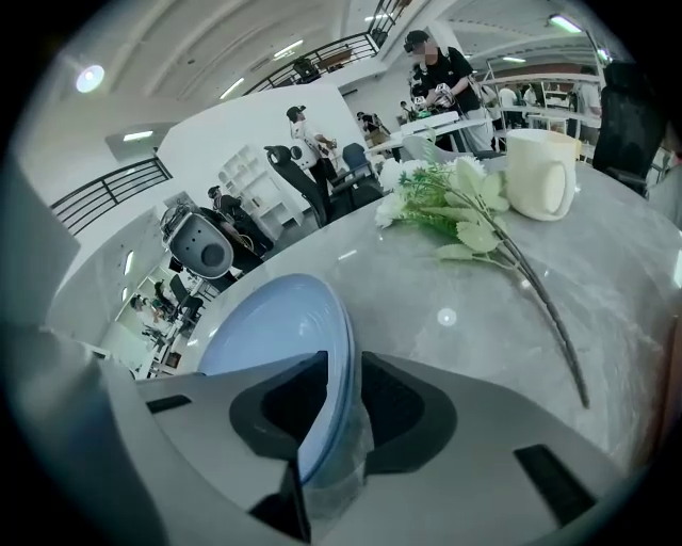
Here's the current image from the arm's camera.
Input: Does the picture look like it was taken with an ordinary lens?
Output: No, it has strong fisheye distortion with dark, rounded corners.
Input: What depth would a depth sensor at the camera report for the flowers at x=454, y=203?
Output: 14.0 centimeters
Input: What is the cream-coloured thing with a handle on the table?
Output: A mug
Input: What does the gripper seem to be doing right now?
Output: It seems to be gripping the edge of a plate at a table.
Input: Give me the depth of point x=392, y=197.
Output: 20.8 centimeters
